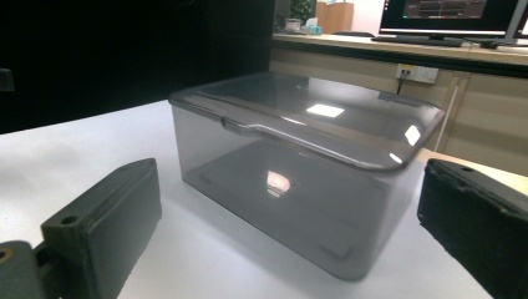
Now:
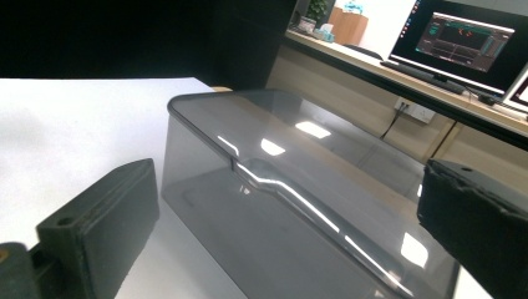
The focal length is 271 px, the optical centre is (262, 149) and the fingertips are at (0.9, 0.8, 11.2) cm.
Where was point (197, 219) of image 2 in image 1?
[216, 189]
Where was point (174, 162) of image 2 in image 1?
[188, 151]
